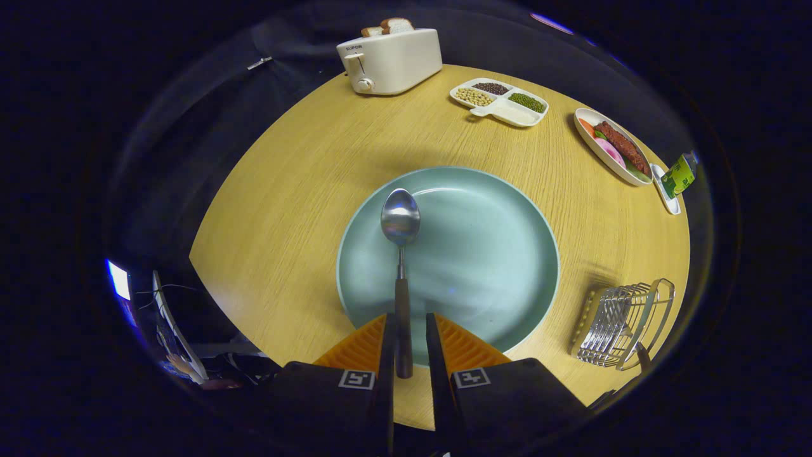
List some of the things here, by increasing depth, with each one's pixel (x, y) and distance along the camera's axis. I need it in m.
1. light green round plate: [483, 257]; 0.187 m
2. white divided tray: [507, 111]; 0.246 m

